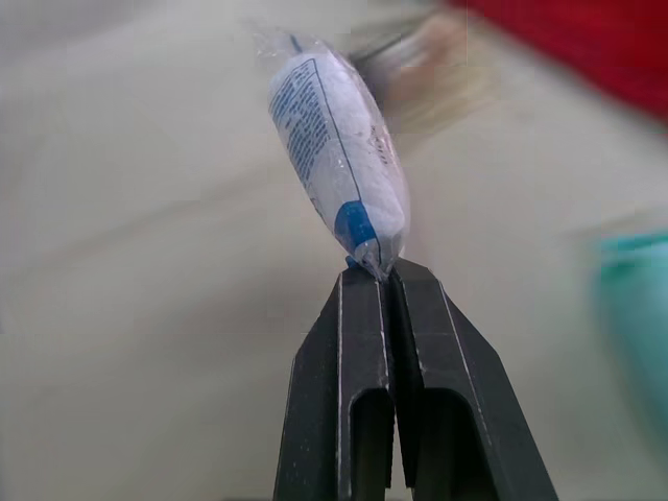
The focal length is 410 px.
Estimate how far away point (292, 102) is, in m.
0.105
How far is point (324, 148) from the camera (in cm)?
9.7
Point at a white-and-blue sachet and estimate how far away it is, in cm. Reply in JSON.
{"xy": [339, 157], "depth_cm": 9.4}
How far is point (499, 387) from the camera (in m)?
0.061
